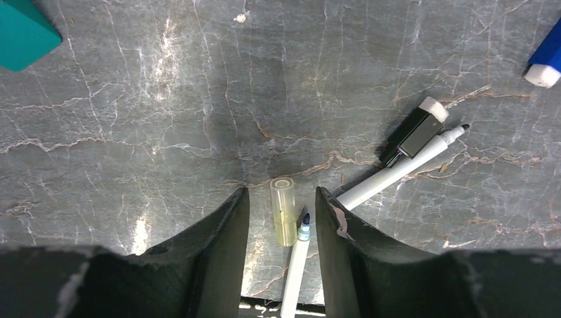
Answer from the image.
real length of the black pen cap at (419, 127)?
Options: 10 mm | 40 mm | 20 mm | 5 mm
40 mm

Any idea how wide the black pen cap at (419, 127) is, in millimetres? No need to be exact.
16 mm

The white pen at (363, 191) — depth?
Options: 15 mm | 72 mm | 156 mm | 33 mm
156 mm

